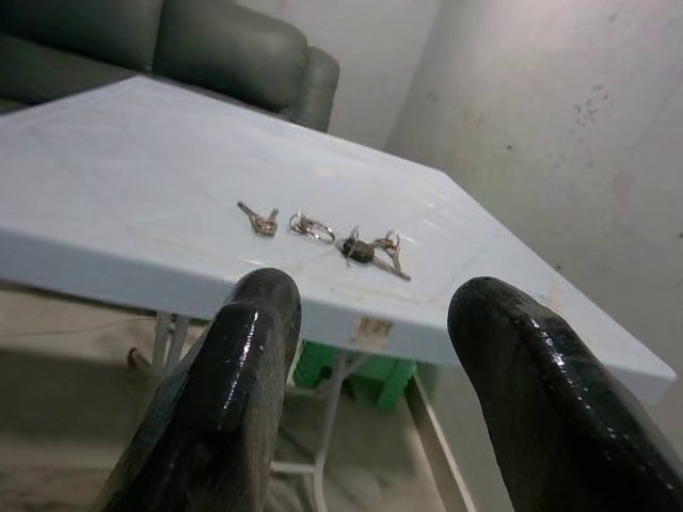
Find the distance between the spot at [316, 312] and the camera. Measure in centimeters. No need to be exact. The distance from the camera to the spot at [316, 312] is 36 cm.
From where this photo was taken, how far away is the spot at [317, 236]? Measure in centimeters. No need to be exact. The depth of the spot at [317, 236] is 46 cm.
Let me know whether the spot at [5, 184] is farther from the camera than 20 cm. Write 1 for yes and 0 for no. 1
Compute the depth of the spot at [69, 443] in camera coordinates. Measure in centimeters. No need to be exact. From the viewpoint of this photo, the spot at [69, 443] is 90 cm away.
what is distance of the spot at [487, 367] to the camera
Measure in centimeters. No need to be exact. The picture puts the spot at [487, 367] at a depth of 9 cm.
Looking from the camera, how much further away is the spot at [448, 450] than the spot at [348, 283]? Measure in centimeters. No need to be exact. With the spot at [348, 283] set to zero depth, the spot at [448, 450] sits at 75 cm.
